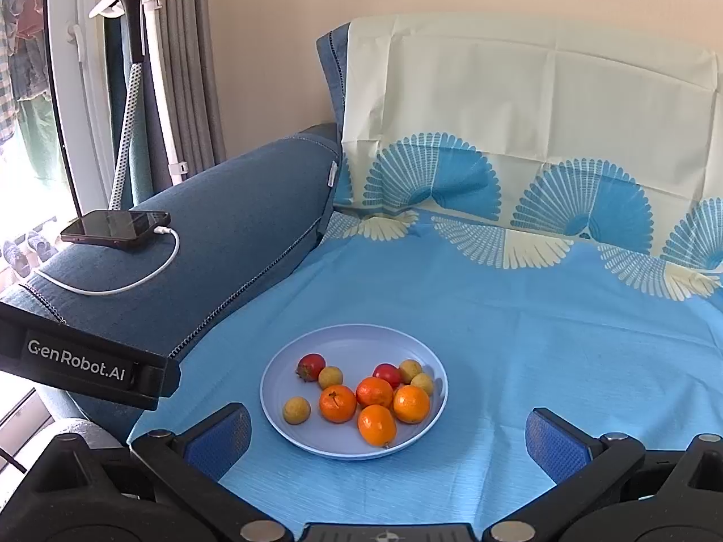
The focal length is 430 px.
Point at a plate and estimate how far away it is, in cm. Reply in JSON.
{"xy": [349, 341], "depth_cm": 49.3}
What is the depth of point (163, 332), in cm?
41.6
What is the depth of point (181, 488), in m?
0.064
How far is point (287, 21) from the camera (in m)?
0.825
